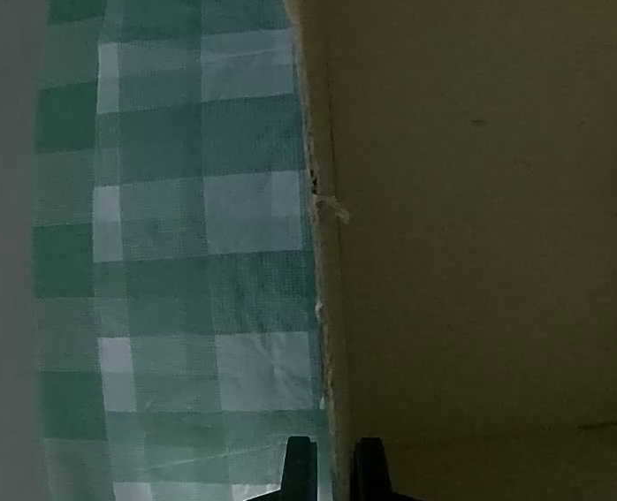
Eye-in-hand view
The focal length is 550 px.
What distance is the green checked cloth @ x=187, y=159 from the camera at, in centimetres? 20.3
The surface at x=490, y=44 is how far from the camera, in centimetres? 19.7
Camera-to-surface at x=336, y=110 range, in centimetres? 19.8
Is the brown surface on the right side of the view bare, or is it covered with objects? The brown surface is essentially bare, with only a few small marks on it.
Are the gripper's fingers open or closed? They are open, with a gap.
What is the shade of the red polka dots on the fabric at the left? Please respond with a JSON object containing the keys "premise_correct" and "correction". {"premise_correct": false, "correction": "The fabric has no red polka dots; it has a green and white checked pattern."}
